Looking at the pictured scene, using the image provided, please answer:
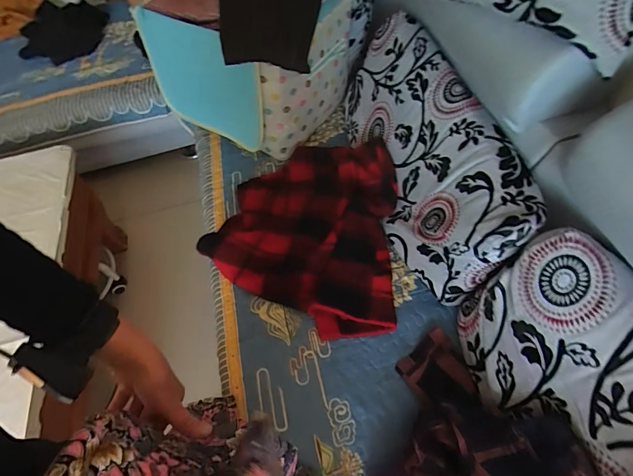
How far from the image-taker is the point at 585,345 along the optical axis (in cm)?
53.6

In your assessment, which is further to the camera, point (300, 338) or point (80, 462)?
point (300, 338)

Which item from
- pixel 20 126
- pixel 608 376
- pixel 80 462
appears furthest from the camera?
pixel 20 126

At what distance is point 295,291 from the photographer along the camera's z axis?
2.730ft

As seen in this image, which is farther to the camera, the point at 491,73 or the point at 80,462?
the point at 491,73

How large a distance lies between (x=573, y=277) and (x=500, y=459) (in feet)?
0.981

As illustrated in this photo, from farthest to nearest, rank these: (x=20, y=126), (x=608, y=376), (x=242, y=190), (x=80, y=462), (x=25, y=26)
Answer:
(x=25, y=26), (x=20, y=126), (x=242, y=190), (x=608, y=376), (x=80, y=462)

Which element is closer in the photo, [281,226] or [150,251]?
[281,226]

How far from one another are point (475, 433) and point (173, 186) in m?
1.338

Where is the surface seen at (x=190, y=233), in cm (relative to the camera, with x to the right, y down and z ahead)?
(-53.1, -1.9, 154.3)

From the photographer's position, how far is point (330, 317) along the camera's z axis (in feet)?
2.585

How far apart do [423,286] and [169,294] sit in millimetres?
1185

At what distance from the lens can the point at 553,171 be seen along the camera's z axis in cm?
65.7

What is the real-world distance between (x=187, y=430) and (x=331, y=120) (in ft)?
3.248

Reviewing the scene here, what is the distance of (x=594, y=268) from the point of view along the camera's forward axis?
21.61 inches

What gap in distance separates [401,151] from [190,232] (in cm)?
98.8

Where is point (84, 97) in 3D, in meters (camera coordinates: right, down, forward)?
(-0.800, -0.484, 1.263)

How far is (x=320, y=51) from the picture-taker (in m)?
0.966

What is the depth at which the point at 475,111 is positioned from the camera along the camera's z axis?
796 millimetres

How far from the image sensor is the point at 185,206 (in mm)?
1497

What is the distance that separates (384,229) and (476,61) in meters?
0.419

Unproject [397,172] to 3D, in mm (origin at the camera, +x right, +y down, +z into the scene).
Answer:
(204, -163, 918)

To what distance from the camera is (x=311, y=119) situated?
1069 mm
